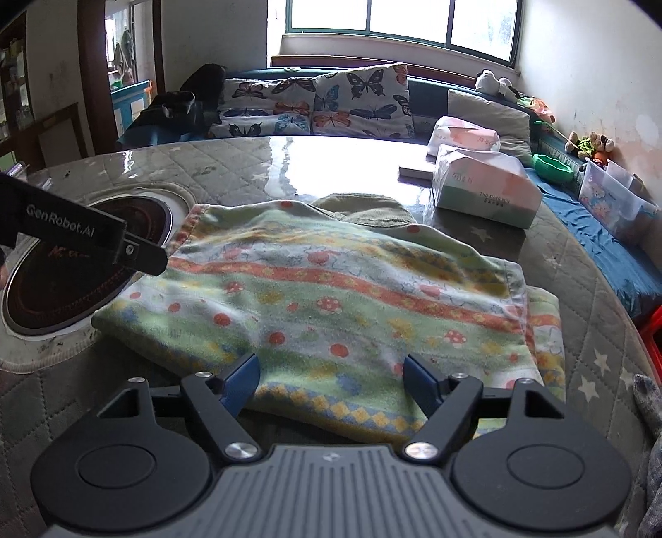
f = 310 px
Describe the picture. A black robotic gripper faces a folded, colourful patterned cloth on a round table, with a cushioned seat and a bright window behind it.
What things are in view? Folded cloth, table, hotplate, tissue packs, cushions, stuffed toys, plastic bin, window, gripper
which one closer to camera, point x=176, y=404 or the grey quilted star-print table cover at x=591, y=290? Point x=176, y=404.
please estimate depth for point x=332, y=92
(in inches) 60.3 inches.
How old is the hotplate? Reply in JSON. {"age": null, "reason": "can't tell from the photo"}
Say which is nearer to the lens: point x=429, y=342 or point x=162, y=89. Point x=429, y=342.
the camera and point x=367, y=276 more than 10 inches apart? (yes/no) No.
